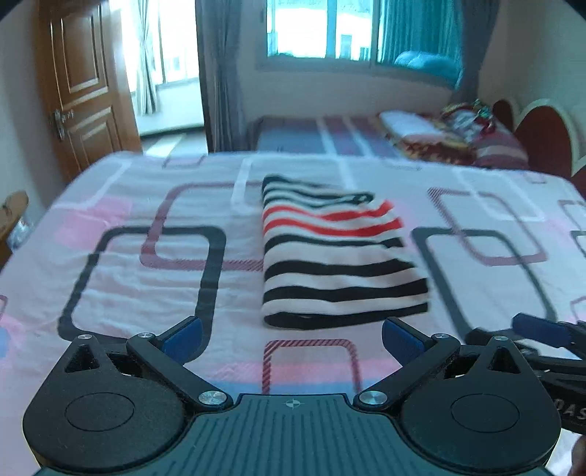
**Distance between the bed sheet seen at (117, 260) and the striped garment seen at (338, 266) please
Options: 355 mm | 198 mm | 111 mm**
355 mm

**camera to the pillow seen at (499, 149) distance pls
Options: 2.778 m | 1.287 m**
1.287 m

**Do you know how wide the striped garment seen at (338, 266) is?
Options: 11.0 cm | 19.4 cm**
19.4 cm

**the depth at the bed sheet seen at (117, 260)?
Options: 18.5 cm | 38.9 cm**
38.9 cm

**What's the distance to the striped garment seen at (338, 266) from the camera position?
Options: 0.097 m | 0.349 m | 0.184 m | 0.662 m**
0.349 m

